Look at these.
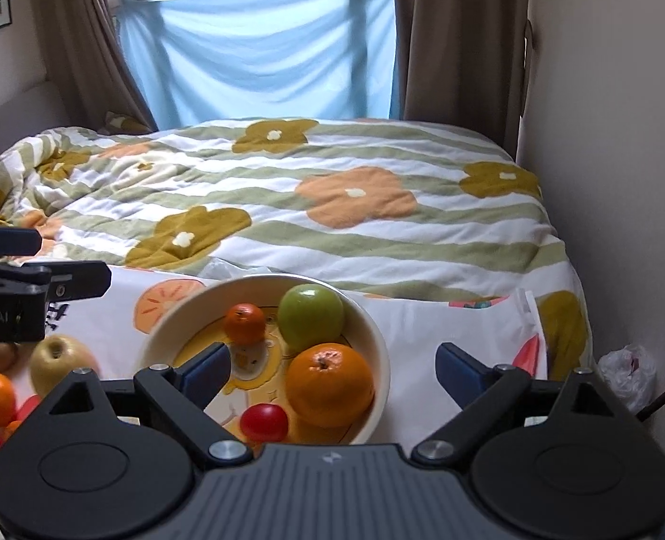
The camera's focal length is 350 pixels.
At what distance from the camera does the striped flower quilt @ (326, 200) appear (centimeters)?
79.8 cm, roughly.
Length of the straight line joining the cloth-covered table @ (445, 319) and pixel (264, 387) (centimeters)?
I get 17.1 cm.
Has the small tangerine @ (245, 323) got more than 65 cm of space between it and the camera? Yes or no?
no
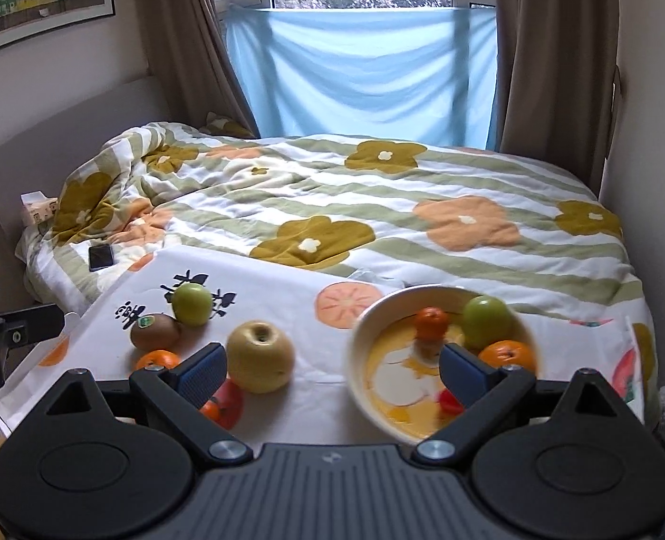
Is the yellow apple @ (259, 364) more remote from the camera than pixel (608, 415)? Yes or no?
yes
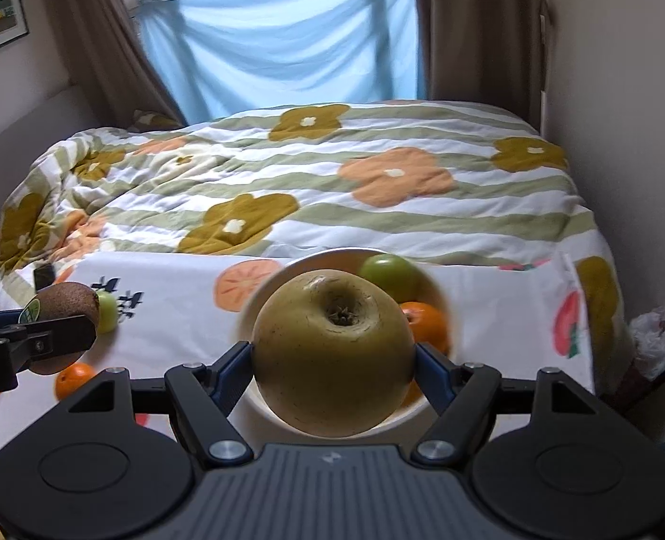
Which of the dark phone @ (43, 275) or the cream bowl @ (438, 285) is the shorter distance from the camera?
The cream bowl is in front.
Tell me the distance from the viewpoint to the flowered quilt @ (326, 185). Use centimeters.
It's about 83.4 cm away.
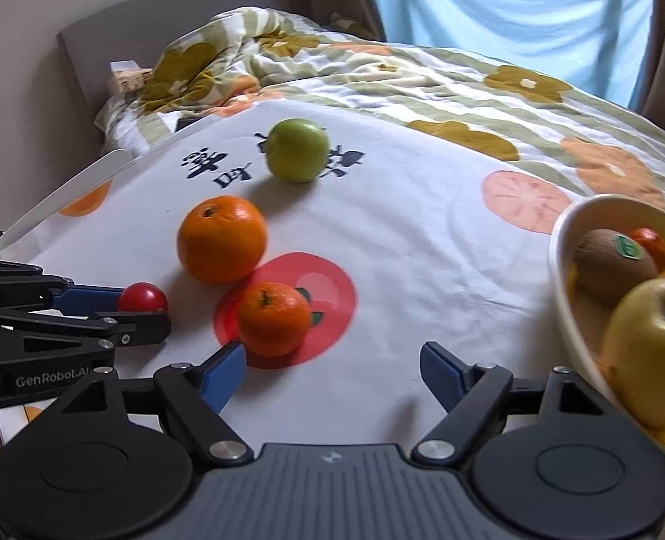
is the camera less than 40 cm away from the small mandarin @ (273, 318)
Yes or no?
yes
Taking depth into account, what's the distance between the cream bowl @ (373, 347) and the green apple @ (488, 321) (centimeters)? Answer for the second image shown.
Close to 11.9 cm.
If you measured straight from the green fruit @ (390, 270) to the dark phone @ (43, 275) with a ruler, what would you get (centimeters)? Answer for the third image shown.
I get 100.7 cm.
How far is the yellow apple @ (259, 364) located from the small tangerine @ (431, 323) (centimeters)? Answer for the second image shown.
roughly 17.3 cm
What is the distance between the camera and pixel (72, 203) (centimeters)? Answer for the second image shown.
It's about 92.7 cm away.
